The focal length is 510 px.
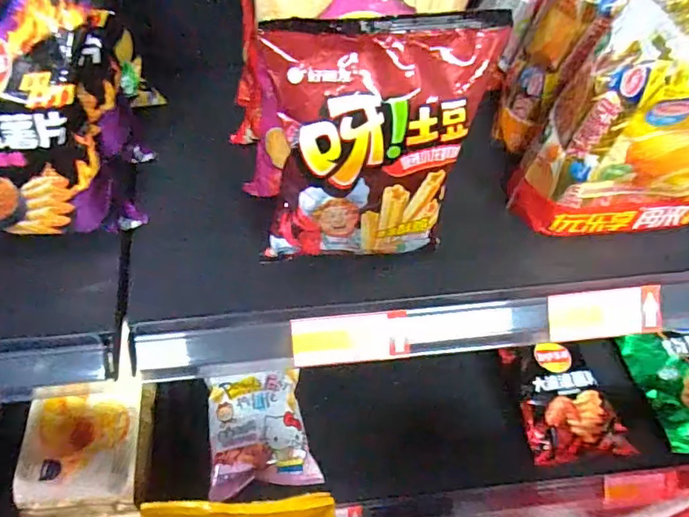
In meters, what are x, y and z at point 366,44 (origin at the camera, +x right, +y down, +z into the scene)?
(0.011, -0.129, 0.318)

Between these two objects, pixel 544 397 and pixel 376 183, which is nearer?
pixel 376 183

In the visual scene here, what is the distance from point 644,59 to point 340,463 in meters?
0.637

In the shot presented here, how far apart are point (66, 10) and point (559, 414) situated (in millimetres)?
657

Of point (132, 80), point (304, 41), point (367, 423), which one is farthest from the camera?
point (367, 423)

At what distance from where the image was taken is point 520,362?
695 millimetres

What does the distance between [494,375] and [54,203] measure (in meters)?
0.595

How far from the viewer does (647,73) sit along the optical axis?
1.152 ft

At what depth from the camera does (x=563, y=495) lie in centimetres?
68.7

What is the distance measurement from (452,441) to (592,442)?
168mm

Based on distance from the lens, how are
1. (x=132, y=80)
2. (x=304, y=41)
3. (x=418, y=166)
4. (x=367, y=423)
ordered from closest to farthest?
(x=304, y=41) < (x=418, y=166) < (x=132, y=80) < (x=367, y=423)

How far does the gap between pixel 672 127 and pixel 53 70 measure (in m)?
0.410

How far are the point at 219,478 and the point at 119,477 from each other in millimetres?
111

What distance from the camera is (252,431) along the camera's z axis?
59.4cm

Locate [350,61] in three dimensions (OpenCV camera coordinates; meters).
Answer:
(0.002, -0.118, 0.314)

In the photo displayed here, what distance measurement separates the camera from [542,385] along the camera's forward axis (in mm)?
684

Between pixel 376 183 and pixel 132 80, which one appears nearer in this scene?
pixel 376 183

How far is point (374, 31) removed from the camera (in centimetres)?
32.0

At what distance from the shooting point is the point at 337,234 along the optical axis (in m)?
0.384

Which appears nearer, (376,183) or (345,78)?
(345,78)

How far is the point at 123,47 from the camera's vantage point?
1.503 ft

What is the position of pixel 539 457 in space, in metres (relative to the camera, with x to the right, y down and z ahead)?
(0.223, 0.234, 0.647)

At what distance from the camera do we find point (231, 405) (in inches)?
23.88
